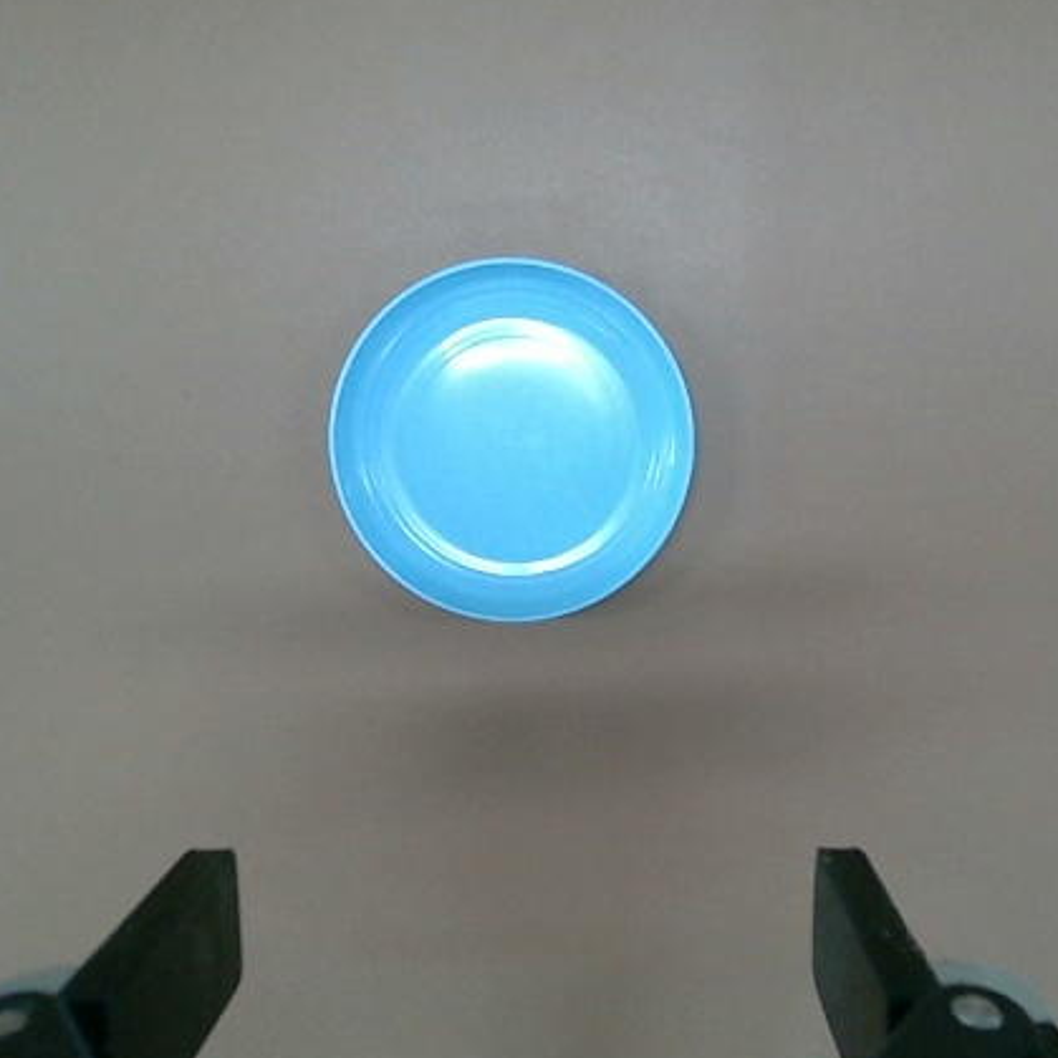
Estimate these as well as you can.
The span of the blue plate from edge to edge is 19.7 cm.
